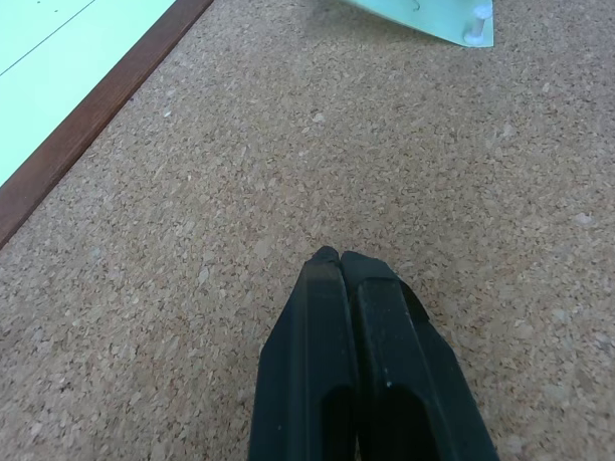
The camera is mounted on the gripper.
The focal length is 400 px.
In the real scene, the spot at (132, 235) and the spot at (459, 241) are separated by 94 millimeters, point to point.
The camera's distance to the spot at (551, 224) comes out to 104 millimeters.
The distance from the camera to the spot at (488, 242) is 103 millimeters.
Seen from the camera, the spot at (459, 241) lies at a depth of 104 millimeters.
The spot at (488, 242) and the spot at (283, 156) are 66 millimeters apart.
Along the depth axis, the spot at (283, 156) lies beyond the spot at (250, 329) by 29 millimeters.
